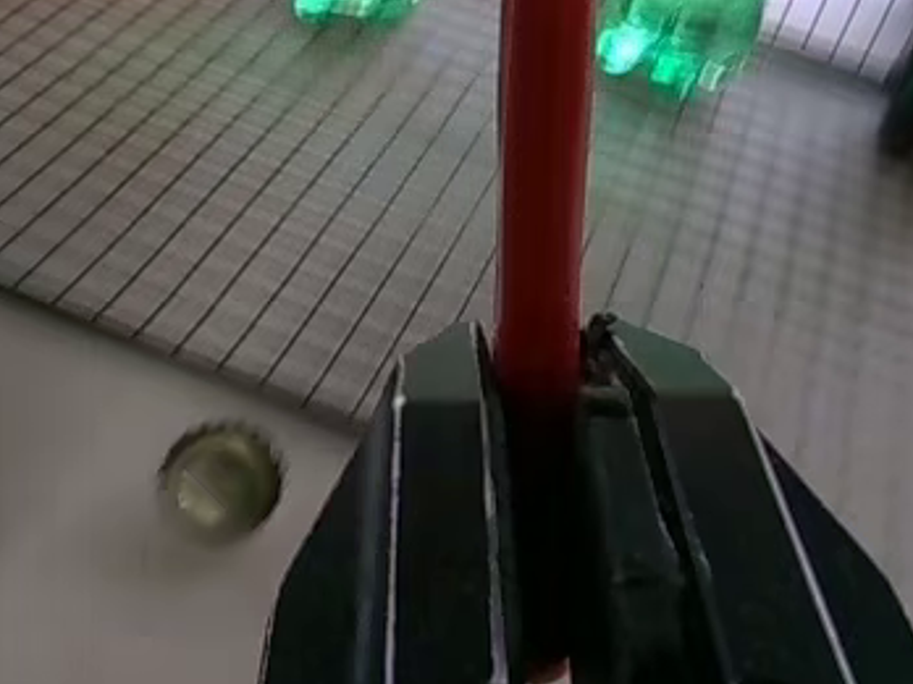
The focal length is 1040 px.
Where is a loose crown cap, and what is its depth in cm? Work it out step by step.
Location: (219, 475)
Opposite edges: (158, 483), (282, 483)
Apparent span = 282 - 158 = 124 px
Real span ≈ 2.9 cm
Depth = focal length * real span / apparent span = 1040 * 2.9 / 124 = 24.3 cm
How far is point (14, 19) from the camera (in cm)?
36.7
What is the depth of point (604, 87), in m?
0.376
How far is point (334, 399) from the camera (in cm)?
26.1
